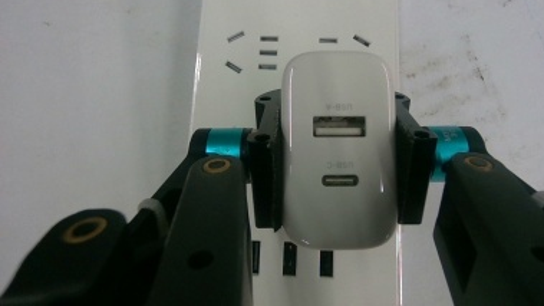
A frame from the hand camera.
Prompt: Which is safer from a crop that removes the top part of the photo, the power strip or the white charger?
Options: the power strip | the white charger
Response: the white charger

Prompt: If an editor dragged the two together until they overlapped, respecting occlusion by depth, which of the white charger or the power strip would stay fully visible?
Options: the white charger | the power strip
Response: the white charger

